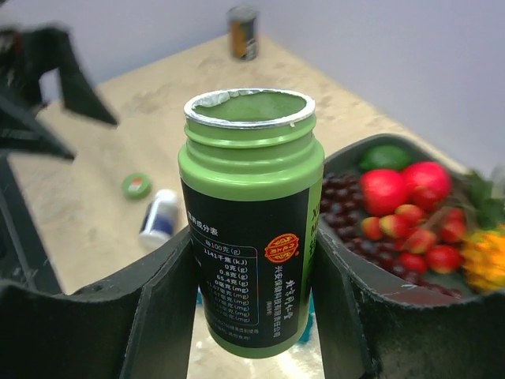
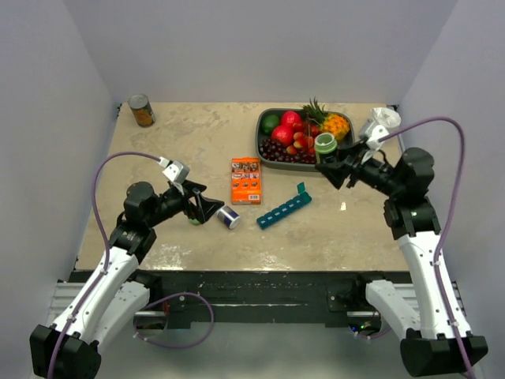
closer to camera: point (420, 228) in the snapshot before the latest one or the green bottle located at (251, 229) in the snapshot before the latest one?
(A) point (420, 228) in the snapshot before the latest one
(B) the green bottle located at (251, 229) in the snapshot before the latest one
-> (B)
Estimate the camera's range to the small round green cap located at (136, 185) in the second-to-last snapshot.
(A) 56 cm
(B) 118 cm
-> (A)
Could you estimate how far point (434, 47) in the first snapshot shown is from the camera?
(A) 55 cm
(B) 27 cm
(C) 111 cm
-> (A)
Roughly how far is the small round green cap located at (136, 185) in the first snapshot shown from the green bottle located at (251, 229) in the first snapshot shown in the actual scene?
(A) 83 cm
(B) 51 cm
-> (B)
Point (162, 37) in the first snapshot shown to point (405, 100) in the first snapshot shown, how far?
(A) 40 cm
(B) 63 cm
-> (B)
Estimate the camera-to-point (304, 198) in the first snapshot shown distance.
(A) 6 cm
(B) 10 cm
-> (B)
